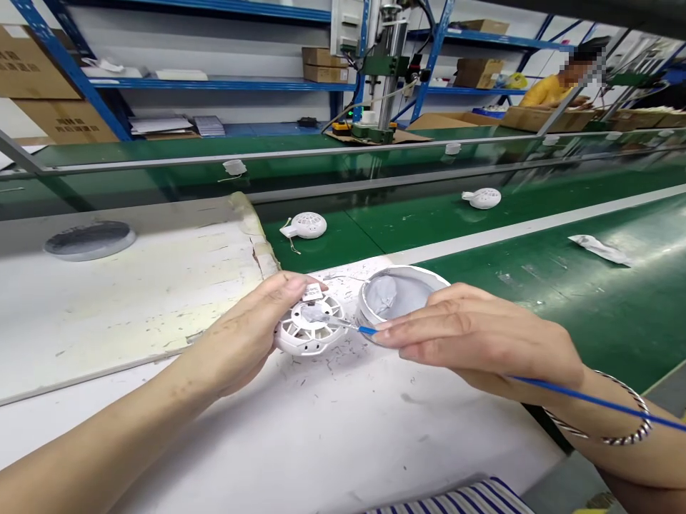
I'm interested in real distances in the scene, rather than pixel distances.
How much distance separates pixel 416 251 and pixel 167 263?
401mm

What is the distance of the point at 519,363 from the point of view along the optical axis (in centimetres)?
8.4

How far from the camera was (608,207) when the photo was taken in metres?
0.544

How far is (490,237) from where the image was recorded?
17.79 inches

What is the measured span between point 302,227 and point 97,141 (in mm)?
2208

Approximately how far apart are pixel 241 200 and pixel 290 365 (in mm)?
422

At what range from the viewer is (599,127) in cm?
134.7

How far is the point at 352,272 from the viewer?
35.1cm

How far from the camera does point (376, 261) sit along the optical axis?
37.4cm

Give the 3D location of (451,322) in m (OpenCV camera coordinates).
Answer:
(0.054, 0.043, 0.110)

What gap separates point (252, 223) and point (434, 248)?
334 millimetres

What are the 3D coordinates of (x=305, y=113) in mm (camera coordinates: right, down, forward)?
(-382, -1952, 2303)

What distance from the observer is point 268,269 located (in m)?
0.313

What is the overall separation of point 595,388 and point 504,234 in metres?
0.416

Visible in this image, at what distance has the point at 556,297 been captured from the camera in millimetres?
343

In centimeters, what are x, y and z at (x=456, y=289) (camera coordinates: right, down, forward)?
(7.1, 2.7, 13.9)

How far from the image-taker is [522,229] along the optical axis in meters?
0.485
